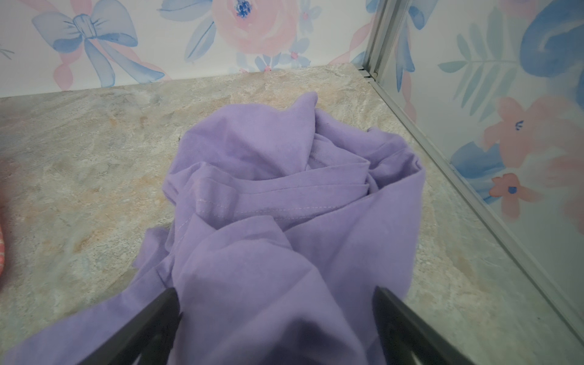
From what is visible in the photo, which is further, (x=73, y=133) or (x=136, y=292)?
(x=73, y=133)

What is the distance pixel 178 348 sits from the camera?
0.085m

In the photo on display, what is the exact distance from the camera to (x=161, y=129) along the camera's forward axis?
289mm

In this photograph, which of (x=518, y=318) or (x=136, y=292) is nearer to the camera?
(x=136, y=292)

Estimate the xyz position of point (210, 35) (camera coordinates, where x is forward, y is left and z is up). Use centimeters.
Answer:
(36.1, 11.7, 24.2)

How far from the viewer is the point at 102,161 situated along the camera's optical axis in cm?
25.5

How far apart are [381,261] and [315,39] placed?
16.05 inches

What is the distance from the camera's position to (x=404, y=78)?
37.2cm

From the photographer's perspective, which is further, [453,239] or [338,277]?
[453,239]

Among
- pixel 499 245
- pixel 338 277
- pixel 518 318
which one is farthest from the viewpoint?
pixel 499 245

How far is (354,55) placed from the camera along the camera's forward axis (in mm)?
425

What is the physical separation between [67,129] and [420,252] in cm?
46.0

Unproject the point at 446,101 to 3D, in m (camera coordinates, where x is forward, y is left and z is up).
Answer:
(0.298, -0.248, 0.110)

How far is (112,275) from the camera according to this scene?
176mm

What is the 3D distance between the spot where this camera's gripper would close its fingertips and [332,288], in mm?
35

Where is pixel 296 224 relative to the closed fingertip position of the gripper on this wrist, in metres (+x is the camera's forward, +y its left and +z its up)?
(0.044, -0.014, 0.024)

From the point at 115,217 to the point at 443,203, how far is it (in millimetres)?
335

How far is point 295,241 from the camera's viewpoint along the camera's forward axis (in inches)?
5.01

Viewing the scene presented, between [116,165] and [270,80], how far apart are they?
261mm

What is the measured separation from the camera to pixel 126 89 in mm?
354

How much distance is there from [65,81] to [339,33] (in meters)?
0.515

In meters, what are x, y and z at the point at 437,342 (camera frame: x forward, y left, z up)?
(0.059, -0.047, -0.043)

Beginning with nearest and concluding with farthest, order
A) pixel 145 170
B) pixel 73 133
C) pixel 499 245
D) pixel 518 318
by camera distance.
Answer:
pixel 518 318 < pixel 499 245 < pixel 145 170 < pixel 73 133

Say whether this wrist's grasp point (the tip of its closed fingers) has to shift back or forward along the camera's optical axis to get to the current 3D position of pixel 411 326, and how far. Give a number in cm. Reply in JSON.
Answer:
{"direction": "back", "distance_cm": 3.0}

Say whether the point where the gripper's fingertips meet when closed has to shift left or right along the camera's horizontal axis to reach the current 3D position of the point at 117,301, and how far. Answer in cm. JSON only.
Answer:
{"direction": "left", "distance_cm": 9.9}

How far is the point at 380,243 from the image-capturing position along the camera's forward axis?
11.6 cm

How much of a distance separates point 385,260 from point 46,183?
35.1cm
